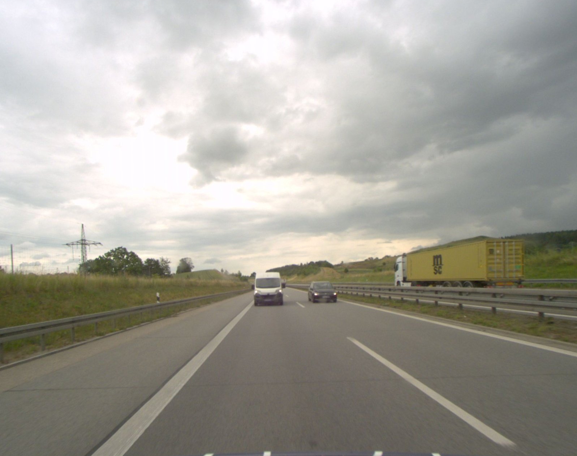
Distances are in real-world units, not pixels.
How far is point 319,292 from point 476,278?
11457mm

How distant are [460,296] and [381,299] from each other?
8655 millimetres

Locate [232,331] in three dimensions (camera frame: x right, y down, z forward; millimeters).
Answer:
(-2010, 3632, 11031)

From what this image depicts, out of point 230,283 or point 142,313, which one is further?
point 230,283

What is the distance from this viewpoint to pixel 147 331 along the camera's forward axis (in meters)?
11.9

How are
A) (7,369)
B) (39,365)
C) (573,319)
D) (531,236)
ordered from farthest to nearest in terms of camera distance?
1. (531,236)
2. (573,319)
3. (39,365)
4. (7,369)

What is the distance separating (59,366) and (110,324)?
21.3 feet

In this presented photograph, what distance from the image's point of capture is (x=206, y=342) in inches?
355

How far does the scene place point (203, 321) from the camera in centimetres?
1445

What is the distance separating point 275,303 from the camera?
1004 inches

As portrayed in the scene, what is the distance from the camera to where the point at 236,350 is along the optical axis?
26.0 feet

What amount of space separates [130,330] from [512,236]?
20714 millimetres

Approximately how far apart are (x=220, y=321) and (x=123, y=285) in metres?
9.64

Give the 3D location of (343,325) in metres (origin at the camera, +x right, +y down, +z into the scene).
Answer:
(2.02, 3.61, 11.85)

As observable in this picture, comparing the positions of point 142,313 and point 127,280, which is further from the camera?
point 127,280

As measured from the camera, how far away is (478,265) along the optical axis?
22.7 metres

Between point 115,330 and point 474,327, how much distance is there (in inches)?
501

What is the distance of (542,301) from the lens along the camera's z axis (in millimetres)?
9603

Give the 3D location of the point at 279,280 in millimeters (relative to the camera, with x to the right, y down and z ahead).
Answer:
(-847, 4397, 27098)

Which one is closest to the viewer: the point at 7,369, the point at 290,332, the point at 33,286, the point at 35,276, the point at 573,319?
the point at 7,369

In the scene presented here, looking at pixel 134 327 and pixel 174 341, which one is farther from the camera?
pixel 134 327

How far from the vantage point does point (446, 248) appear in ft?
88.0

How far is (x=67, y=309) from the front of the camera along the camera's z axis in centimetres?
1211
